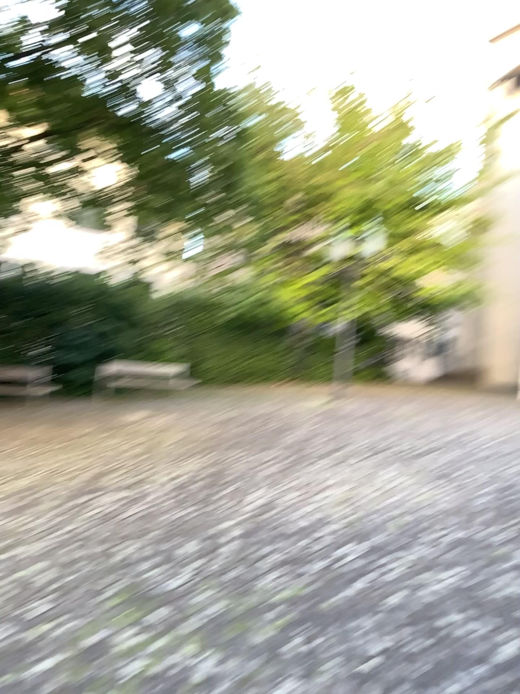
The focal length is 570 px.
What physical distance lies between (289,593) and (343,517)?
4.51 ft

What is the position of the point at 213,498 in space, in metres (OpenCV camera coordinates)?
(-0.37, 1.31, 4.72)

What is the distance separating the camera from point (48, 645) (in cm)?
247

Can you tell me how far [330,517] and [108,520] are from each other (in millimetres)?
1619

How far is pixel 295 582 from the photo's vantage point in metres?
3.11

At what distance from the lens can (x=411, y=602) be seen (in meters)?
2.91

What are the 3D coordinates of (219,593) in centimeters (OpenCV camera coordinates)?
(-20, 131, 297)

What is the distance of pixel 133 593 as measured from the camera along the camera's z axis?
2973 millimetres

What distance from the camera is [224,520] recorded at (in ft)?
13.7

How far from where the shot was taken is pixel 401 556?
3.54 meters

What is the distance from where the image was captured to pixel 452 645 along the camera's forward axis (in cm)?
250

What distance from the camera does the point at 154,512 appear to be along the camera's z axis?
434 cm

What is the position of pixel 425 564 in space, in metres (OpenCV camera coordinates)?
(0.99, 1.33, 3.42)

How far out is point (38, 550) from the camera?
355 centimetres
